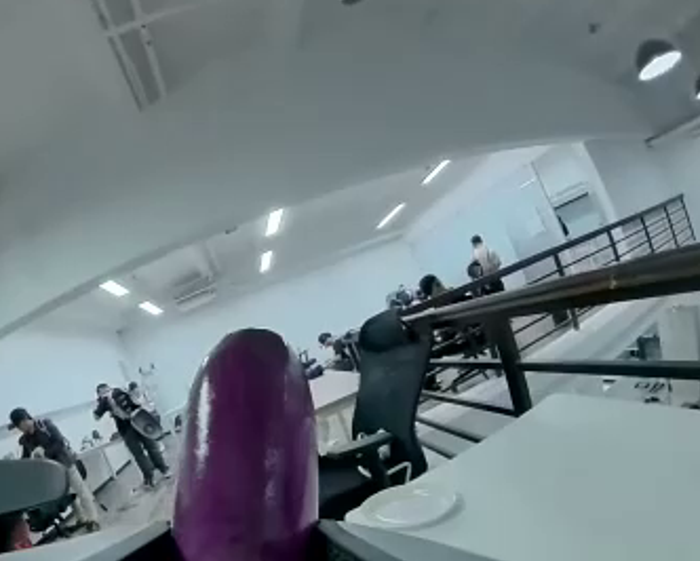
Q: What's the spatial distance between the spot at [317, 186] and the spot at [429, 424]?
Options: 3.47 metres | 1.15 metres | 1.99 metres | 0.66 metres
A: 1.99 metres
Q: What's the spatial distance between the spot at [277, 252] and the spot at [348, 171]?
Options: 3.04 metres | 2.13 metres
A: 3.04 metres
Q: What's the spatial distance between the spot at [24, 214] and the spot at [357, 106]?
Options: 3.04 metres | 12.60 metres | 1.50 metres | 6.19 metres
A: 3.04 metres
